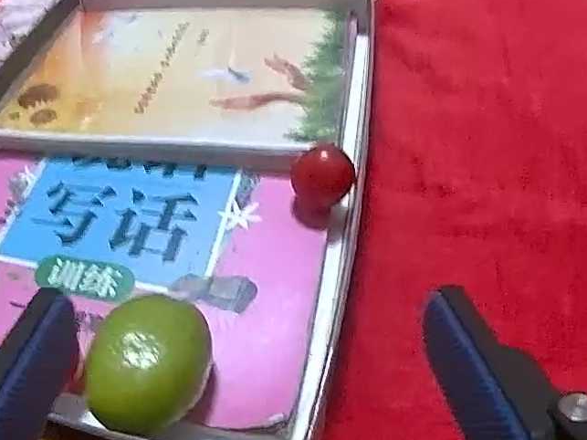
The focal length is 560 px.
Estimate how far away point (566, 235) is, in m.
0.223
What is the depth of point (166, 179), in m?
0.284
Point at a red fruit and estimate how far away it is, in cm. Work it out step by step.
Position in the image: (323, 172)
Edges: (297, 200), (344, 153)
Size in pixels = √((344 - 297)² + (200 - 153)²) = 66 px
Real size ≈ 3.1 cm
Distance from the camera = focal length × real size / size in pixels = 560 × 3.1 / 66 = 26.3 cm
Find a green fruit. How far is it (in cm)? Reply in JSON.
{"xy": [146, 374], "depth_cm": 17.1}
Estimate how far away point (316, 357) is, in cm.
20.8
